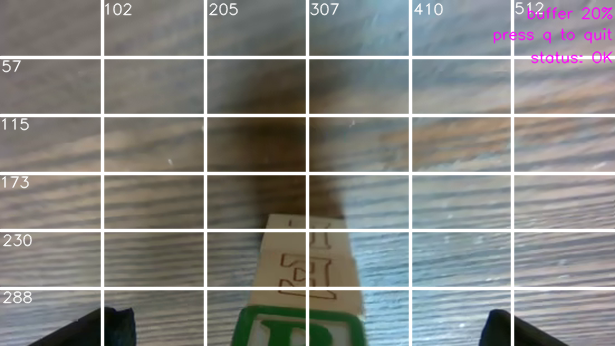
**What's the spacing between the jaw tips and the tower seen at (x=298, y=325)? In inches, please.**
0.5 inches

